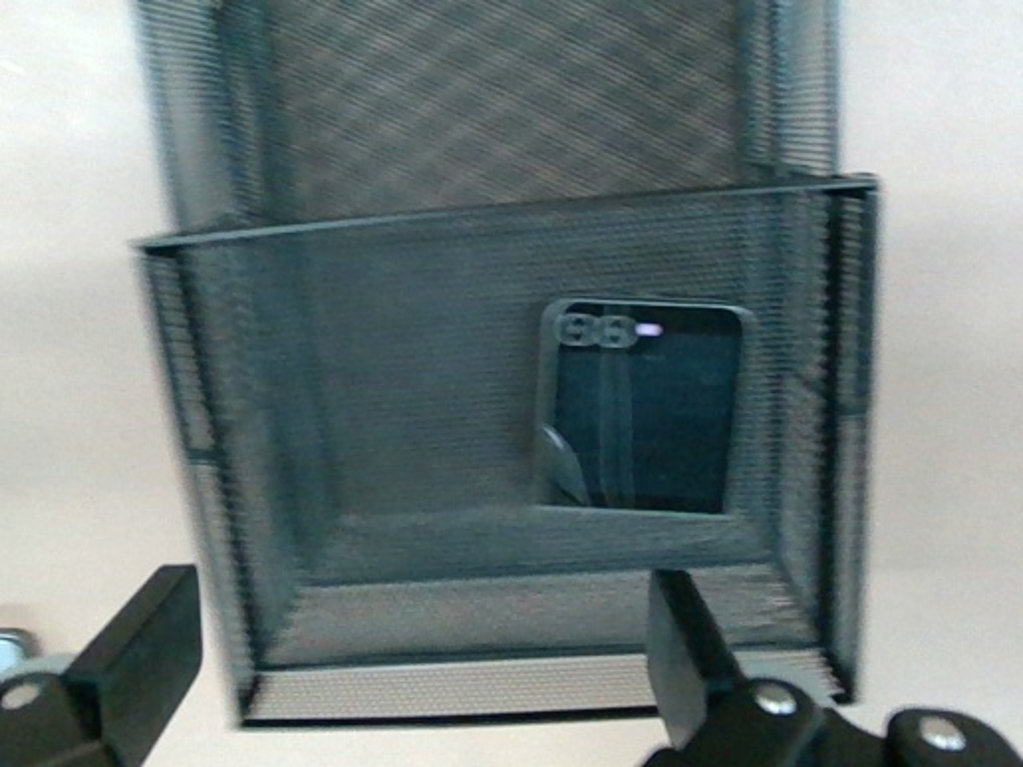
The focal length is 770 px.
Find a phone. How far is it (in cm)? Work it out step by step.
Pixel: (638, 374)
Edge pixels: (539, 398), (736, 409)
Apparent span = sqrt((736 - 539)^2 + (409 - 398)^2) = 197 px
True span ≈ 7.3 cm
Distance from the camera = focal length * true span / apparent span = 770 * 7.3 / 197 = 28.5 cm
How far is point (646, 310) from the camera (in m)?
0.28
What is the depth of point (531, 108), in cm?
38.8
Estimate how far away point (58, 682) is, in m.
0.11
